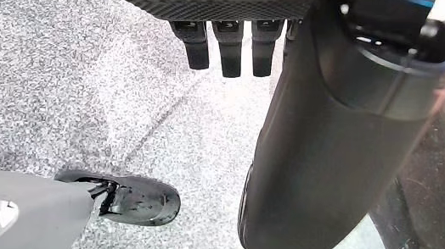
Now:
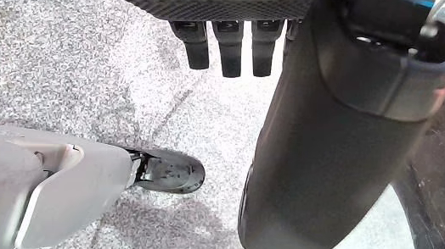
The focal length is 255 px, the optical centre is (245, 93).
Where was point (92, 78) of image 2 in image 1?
[62, 98]
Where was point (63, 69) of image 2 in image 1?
[31, 87]
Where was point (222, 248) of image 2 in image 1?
out of view
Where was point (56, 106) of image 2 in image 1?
[20, 128]
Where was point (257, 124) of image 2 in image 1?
[240, 147]
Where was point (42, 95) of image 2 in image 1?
[7, 115]
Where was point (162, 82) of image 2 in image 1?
[139, 103]
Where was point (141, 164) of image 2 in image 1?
[108, 195]
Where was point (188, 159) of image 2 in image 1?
[163, 188]
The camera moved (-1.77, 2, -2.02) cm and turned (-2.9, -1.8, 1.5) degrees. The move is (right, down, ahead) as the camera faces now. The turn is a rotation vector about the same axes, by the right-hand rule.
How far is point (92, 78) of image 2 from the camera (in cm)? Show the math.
Same point in image 1: (62, 98)
Lens distortion: small
Without the rotation = (62, 98) rotated by (2.9, 1.8, -1.5) degrees = (74, 90)
Parallax in x = 74 - 92 = -18 px
Pixels from centre = 74 - 245 = -171 px
Depth = (focal length × move right - pixels from centre × move ahead) / parallax = (255 × (-1.77) - (-171) × (-2.02)) / (-18) = (-451.35 - 345.42) / (-18) = -796.77 / (-18) = 44.3 cm
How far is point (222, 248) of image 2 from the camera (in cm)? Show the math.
Same point in image 1: out of view, so can't triangulate
Depth ≈ 45.4 cm
